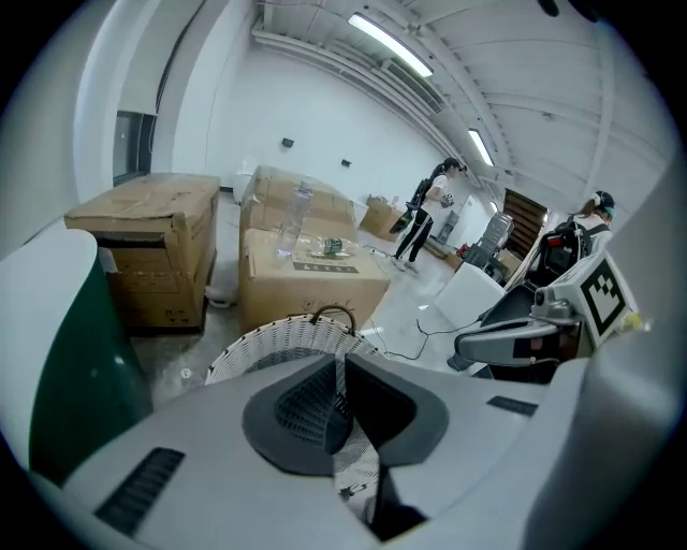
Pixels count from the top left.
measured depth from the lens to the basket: 38 centimetres.
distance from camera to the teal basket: No teal basket in this image.
